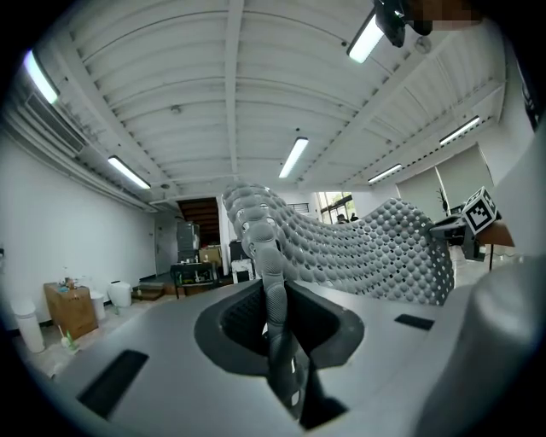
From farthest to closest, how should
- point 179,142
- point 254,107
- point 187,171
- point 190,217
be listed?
1. point 190,217
2. point 187,171
3. point 179,142
4. point 254,107

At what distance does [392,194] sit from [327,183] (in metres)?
2.746

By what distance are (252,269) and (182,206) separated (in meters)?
2.817

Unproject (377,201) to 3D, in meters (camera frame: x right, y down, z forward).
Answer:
(4.279, -0.648, 4.532)

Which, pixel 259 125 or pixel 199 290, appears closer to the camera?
pixel 259 125

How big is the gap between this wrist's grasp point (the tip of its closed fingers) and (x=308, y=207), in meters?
6.891

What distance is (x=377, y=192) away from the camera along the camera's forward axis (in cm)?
447.3

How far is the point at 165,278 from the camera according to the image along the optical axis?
298.3cm

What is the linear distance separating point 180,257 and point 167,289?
37.05 inches

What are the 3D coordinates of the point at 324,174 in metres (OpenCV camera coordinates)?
(1.441, -1.242, 3.497)

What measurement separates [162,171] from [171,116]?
4.668 ft

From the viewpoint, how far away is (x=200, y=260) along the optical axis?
2829 mm

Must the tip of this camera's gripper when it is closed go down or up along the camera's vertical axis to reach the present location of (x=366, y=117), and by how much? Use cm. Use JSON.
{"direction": "up", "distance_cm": 149.6}

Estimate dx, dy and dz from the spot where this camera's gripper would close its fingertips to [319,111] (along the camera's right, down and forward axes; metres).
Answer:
(0.620, -1.545, 1.348)

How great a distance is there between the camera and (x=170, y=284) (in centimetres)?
257.1

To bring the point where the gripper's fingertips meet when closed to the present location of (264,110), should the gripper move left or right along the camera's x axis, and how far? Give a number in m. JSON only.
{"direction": "left", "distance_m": 0.149}

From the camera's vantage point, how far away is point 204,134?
5.224 ft

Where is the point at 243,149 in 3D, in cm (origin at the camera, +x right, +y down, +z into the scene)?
(-56.0, -121.7, 213.0)

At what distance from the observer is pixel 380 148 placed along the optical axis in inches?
88.78

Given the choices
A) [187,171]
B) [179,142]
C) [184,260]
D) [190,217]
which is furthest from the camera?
[190,217]

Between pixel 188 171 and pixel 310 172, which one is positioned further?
pixel 310 172

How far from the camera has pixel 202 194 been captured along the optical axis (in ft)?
10.135

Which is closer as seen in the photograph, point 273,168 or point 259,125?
point 259,125

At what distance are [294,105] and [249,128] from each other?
0.722 metres

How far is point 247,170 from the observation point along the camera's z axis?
9.347 feet

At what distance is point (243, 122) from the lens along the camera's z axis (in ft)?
5.090

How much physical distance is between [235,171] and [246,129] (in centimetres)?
98.2
